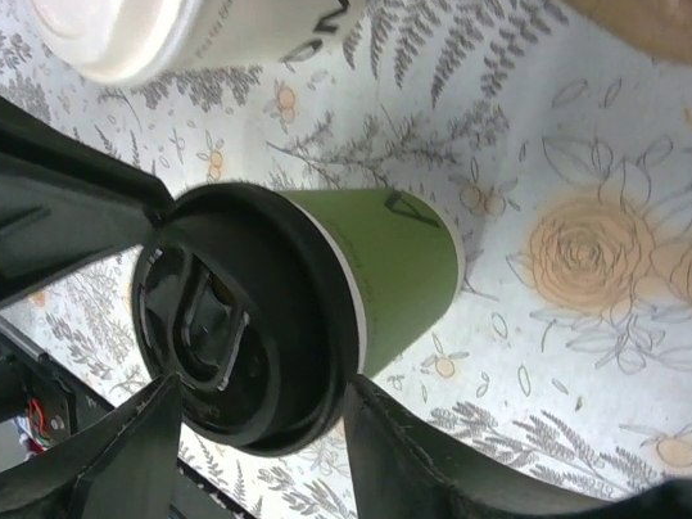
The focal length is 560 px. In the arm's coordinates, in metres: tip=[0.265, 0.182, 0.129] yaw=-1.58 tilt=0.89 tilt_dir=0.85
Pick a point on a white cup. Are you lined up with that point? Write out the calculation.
White cup: pixel (125, 36)
Spot straight below the gripper: (275, 371)
Gap right in the image ≈ -0.060 m
Gap up in the image ≈ 0.089 m
Image right, in the arm's axes = (cos(yaw), sin(yaw)) = (cos(-1.58), sin(-1.58)) = (-0.009, -1.000)
Image up, in the arm's axes = (-sin(yaw), cos(yaw)) = (1.000, -0.009)
Move = gap right × image right + gap up × image up = -0.060 × (-0.009, -1.000) + 0.089 × (1.000, -0.009) = (0.090, 0.059) m
Goal = tip + move = (0.265, 0.182) + (0.090, 0.059) = (0.355, 0.241) m
Distance to move = √(0.090² + 0.059²) = 0.108 m
Lined up (within 0.02 m)? 0.108 ≥ 0.02, so no
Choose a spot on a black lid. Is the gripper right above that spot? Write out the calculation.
Black lid: pixel (230, 308)
Spot straight below the gripper: (275, 371)
Gap right in the image ≈ -0.019 m
Gap up in the image ≈ 0.013 m
Image right, in the arm's axes = (cos(yaw), sin(yaw)) = (cos(-1.58), sin(-1.58)) = (-0.009, -1.000)
Image up, in the arm's axes = (-sin(yaw), cos(yaw)) = (1.000, -0.009)
Move = gap right × image right + gap up × image up = -0.019 × (-0.009, -1.000) + 0.013 × (1.000, -0.009) = (0.013, 0.019) m
Goal = tip + move = (0.265, 0.182) + (0.013, 0.019) = (0.278, 0.201) m
Distance to move = √(0.013² + 0.019²) = 0.023 m
Lined up (within 0.02 m)? 0.023 ≥ 0.02, so no
